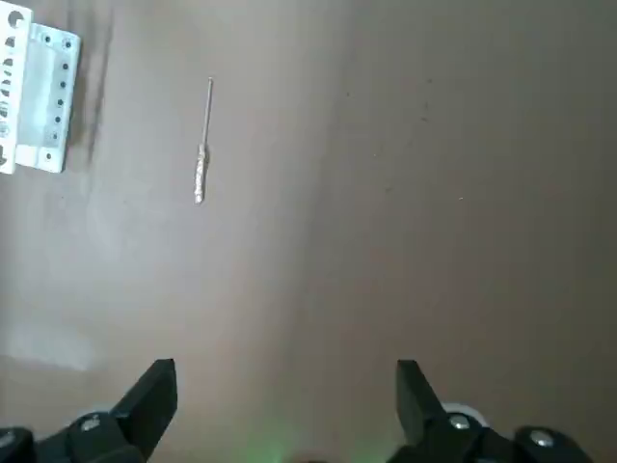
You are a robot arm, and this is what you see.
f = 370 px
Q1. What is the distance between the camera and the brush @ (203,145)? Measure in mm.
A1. 587

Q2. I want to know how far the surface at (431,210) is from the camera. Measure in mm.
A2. 576

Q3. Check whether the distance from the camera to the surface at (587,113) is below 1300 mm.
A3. yes

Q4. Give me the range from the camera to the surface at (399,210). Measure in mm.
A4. 580

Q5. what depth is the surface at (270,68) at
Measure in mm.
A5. 562

